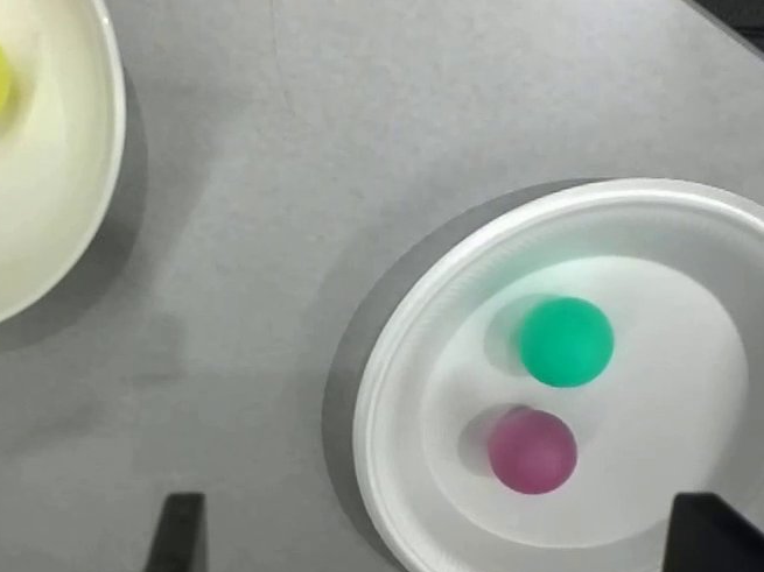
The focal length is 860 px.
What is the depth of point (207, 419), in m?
0.412
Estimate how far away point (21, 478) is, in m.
0.428
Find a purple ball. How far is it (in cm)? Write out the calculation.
Pixel: (530, 443)
Endpoints: (489, 437), (574, 466)
Span in the image = √((574 - 489)² + (466 - 437)²) = 90 px
Physical span ≈ 3.8 cm
Depth = focal length × physical span / span in the image = 860 × 3.8 / 90 = 36.3 cm
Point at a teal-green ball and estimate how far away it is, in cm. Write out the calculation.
Pixel: (567, 341)
Endpoints: (517, 342), (612, 342)
Span in the image = 612 - 517 = 95 px
Physical span ≈ 3.8 cm
Depth = focal length × physical span / span in the image = 860 × 3.8 / 95 = 34.4 cm
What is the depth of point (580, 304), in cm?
36.0
